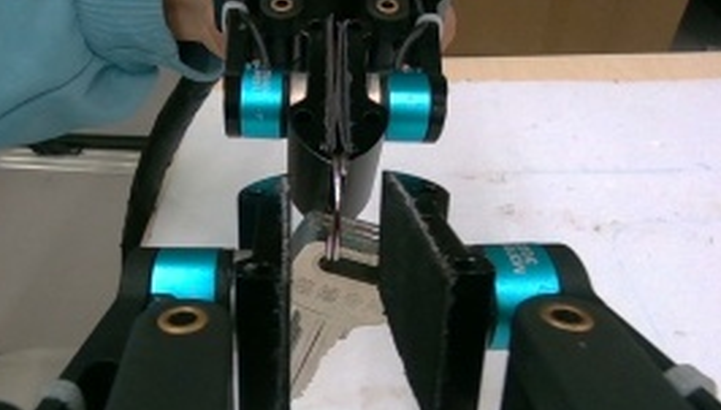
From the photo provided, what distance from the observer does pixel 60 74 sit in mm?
270

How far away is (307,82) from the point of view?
0.408 ft

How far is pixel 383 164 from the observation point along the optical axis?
17.88 inches

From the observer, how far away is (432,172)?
0.446 metres

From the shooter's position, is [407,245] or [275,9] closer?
[407,245]

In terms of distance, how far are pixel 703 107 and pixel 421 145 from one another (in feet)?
0.780

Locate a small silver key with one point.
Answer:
(323, 297)

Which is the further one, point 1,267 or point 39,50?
point 1,267

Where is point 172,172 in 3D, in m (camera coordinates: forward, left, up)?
(0.444, 0.147, 0.025)

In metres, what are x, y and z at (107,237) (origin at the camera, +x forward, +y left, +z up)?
(1.363, 0.616, -0.080)

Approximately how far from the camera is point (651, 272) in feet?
1.232

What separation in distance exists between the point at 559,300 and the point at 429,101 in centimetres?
6.8

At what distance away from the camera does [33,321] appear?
1.163 metres

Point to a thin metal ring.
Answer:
(334, 177)

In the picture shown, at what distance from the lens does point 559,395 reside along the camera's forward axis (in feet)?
0.201

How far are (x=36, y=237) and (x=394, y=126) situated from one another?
146.9cm

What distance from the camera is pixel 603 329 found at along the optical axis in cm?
6.9

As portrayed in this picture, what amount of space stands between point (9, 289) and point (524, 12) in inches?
65.00
